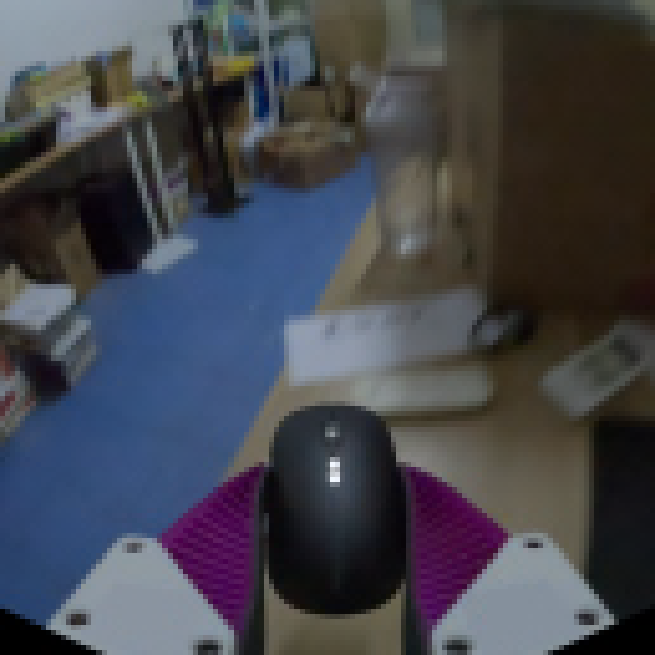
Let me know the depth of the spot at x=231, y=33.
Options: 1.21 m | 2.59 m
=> 2.59 m
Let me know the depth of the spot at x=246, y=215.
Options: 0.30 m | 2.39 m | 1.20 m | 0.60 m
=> 2.39 m
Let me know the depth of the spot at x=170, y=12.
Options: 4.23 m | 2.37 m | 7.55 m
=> 2.37 m
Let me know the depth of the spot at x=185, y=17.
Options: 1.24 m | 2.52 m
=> 2.52 m
